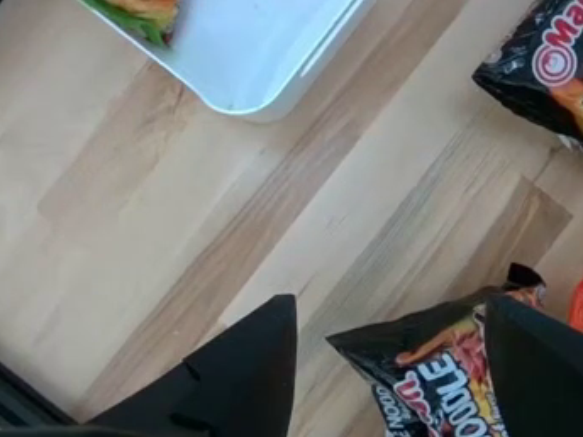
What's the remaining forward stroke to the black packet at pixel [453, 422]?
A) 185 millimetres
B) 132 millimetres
B)
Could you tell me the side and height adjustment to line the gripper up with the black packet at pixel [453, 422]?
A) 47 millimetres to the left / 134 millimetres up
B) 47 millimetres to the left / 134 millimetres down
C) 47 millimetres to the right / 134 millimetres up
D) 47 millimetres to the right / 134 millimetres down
D)
